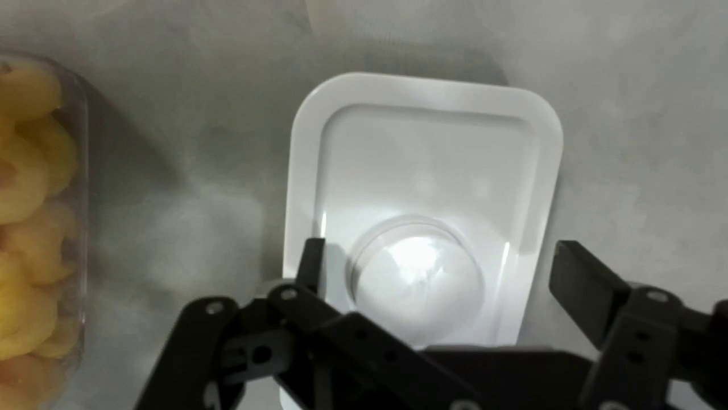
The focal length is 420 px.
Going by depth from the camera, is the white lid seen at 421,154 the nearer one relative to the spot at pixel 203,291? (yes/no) yes
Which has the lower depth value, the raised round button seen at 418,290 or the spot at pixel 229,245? the raised round button seen at 418,290
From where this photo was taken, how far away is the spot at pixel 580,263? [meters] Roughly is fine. 0.14 m
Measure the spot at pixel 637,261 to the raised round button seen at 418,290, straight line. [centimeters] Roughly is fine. 14 cm
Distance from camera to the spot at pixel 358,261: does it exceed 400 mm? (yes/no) no
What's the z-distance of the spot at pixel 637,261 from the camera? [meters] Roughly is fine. 0.22 m
